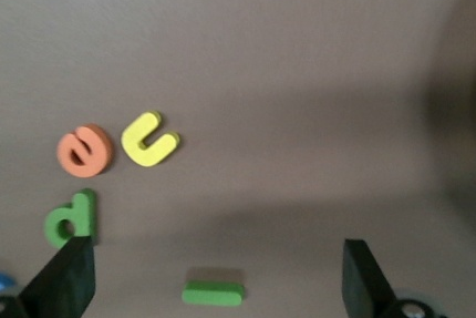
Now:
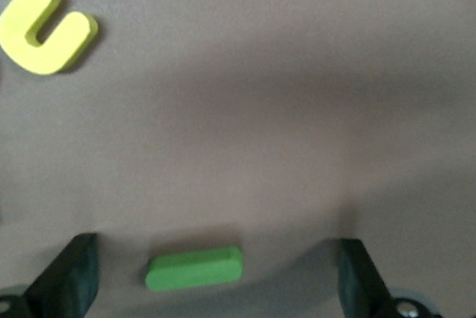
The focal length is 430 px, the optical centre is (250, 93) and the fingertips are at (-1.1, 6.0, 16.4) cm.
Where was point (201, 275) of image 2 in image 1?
[215, 298]
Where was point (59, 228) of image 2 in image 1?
[134, 252]
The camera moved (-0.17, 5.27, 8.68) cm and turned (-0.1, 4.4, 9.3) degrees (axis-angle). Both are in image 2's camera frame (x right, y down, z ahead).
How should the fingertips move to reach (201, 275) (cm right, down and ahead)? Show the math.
Same point in image 1: (215, 298)
Lens distortion: small
Corrected for the turn = (215, 298) rotated by (0.1, -4.4, -9.3) degrees = (216, 304)
Parallax in y = 304 - 275 = 29 px
Pixels from centre = 304 - 93 = 211 px
Depth = (focal length * move down - pixels from centre * move ahead) / parallax = (430 * 5.27 - 211 * 8.68) / 29 = (2266.1 - 1831.48) / 29 = 434.62 / 29 = 15.0 cm
Right of the camera = (x - centre x) * depth / focal length = (201 - 250) * 15.0 / 430 = -1.7 cm
Down from the camera = (y - centre y) * depth / focal length = (275 - 93) * 15.0 / 430 = 6.3 cm
From the fingertips = (right, down, depth) - fingertips = (-1.7, 6.3, 15.0) - (-1.1, 6.0, 16.4) = (-0.6, 0.3, -1.4) cm
Would closing now pinch that exact spot? yes
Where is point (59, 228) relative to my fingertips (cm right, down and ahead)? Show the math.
Same point in image 1: (134, 252)
Lens distortion: small
Corrected for the turn = (134, 252) rotated by (0.1, -4.4, -9.3) degrees = (126, 274)
Parallax in x = 126 - 59 = 67 px
Pixels from centre = 126 - 250 = -124 px
Depth = (focal length * move right - pixels from centre * move ahead) / parallax = (430 * (-0.17) - (-124) * 8.68) / 67 = (-73.1 - (-1076.32)) / 67 = 1003.22 / 67 = 15.0 cm
Right of the camera = (x - centre x) * depth / focal length = (59 - 250) * 15.0 / 430 = -6.7 cm
Down from the camera = (y - centre y) * depth / focal length = (228 - 93) * 15.0 / 430 = 4.7 cm
From the fingertips = (right, down, depth) - fingertips = (-6.7, 4.7, 15.0) - (-1.1, 6.0, 16.4) = (-5.6, -1.3, -1.4) cm
Would closing now pinch that exact spot? no
